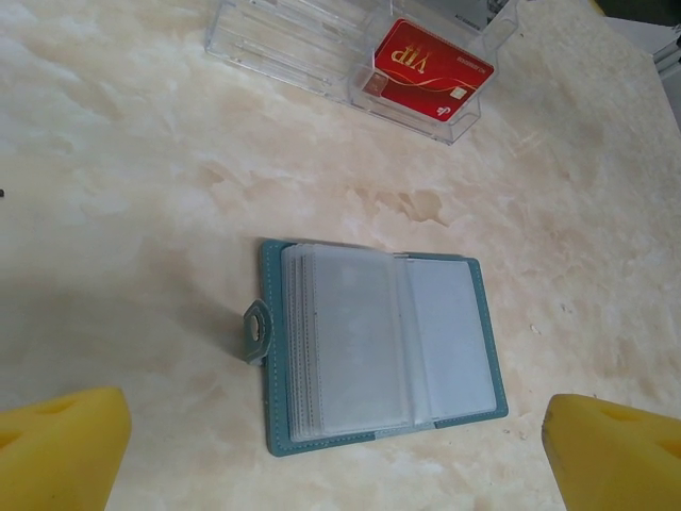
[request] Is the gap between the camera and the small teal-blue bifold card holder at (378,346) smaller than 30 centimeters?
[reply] yes
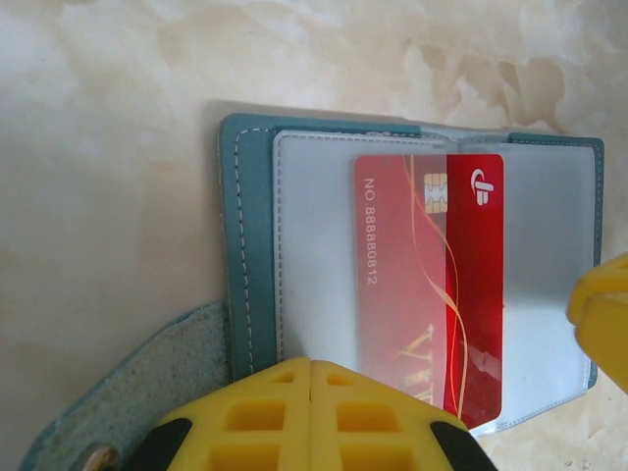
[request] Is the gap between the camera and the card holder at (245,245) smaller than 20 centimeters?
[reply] yes
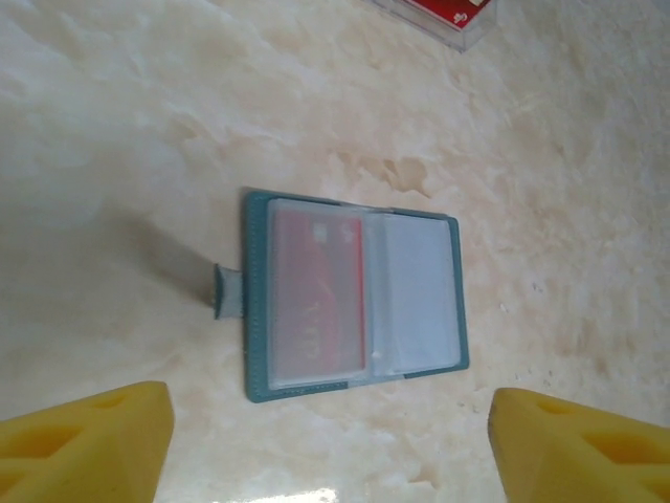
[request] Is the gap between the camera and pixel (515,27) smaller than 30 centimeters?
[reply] no
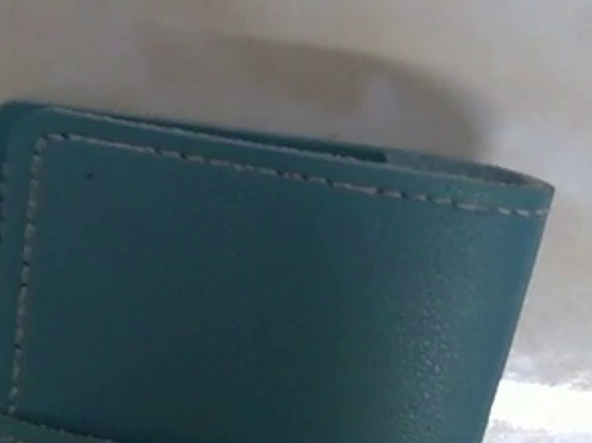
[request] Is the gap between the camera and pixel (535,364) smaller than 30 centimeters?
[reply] yes
